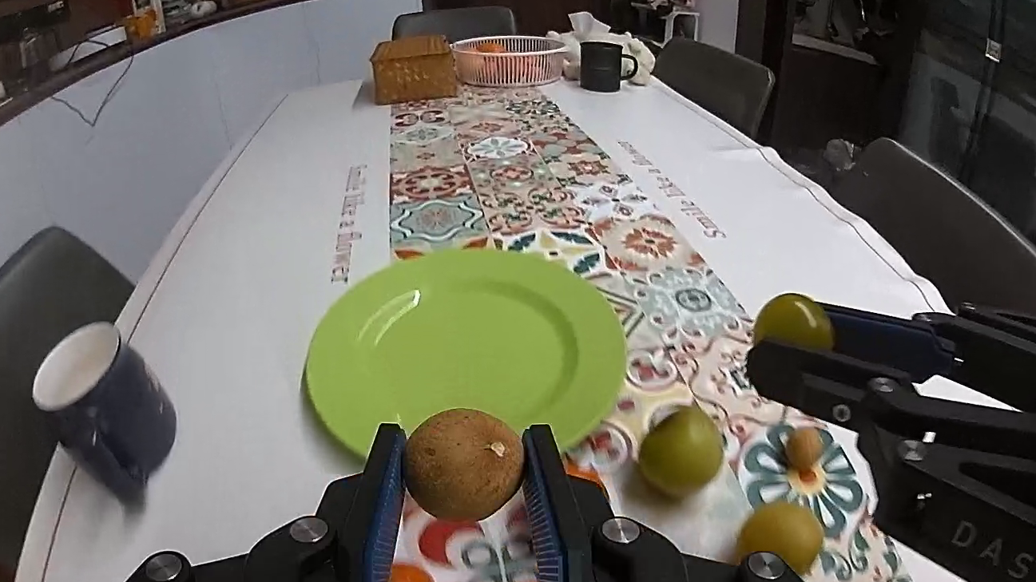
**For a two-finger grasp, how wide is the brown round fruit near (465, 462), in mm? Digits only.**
25

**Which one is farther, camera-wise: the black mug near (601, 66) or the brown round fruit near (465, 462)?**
black mug

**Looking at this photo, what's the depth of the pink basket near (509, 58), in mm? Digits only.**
886

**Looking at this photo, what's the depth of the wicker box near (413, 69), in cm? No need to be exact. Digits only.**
85

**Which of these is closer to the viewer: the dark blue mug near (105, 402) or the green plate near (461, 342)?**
dark blue mug

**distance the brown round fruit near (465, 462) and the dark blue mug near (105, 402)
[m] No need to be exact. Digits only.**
0.26

